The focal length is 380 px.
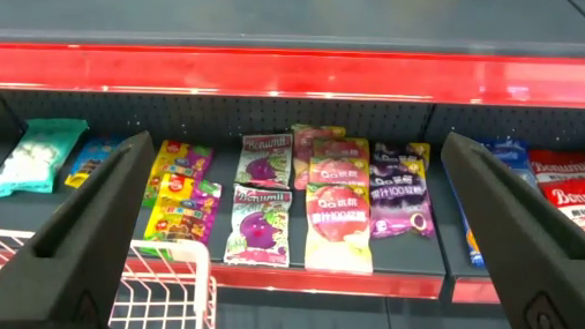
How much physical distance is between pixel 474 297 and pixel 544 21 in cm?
47.7

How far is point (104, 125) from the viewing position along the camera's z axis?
816 mm

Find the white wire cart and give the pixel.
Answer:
(174, 292)

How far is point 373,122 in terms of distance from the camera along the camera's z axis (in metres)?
0.790

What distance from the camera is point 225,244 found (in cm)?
64.0

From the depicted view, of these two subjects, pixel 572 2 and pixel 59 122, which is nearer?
pixel 572 2

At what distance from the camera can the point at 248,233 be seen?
642 mm

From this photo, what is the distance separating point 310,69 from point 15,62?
25.8 cm

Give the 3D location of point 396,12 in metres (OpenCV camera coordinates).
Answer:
(0.097, -0.144, 0.357)

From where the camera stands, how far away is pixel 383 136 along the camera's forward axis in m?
0.816

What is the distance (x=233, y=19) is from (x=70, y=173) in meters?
0.587

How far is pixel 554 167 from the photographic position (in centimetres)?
77.4

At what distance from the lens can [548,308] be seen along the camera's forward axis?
8.1cm

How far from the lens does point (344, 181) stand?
2.337 feet

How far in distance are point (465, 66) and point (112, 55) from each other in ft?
0.957

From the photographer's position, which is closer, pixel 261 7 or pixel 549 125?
pixel 261 7

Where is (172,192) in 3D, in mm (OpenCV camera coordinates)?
(-227, 52, 696)
